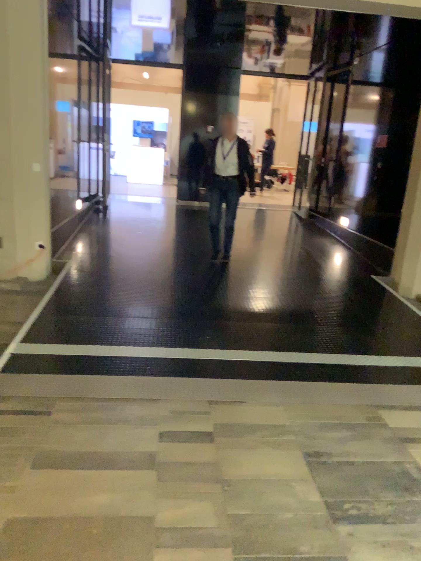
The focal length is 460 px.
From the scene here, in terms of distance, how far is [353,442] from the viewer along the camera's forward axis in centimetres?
256

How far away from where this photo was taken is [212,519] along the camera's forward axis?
1.95 meters

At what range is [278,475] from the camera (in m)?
2.25

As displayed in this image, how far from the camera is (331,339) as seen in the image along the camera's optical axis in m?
3.81

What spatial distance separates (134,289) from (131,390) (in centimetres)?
180

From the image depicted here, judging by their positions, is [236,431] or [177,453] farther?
[236,431]

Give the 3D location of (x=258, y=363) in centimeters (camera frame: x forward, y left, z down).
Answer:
(336, -34, 62)

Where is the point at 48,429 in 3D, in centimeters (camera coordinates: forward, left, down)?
(247, 88, 81)

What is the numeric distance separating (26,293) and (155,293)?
4.21 feet

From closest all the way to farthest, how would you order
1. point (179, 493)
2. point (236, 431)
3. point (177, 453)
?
point (179, 493), point (177, 453), point (236, 431)

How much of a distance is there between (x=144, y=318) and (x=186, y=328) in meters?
0.40

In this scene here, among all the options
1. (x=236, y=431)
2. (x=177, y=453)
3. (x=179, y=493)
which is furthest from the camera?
(x=236, y=431)

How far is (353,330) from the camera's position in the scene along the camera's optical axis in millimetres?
4012

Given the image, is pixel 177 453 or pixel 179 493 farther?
pixel 177 453

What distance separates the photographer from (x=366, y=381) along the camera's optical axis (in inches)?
128

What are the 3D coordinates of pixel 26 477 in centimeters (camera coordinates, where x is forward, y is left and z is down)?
(211, 85, 91)

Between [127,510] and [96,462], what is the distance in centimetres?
36

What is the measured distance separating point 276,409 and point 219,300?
71.8 inches

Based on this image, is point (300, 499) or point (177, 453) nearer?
point (300, 499)

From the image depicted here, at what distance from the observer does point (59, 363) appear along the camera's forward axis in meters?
3.16

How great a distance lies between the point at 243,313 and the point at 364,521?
2392 mm

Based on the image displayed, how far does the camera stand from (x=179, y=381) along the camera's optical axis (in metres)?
3.09

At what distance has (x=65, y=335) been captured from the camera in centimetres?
353
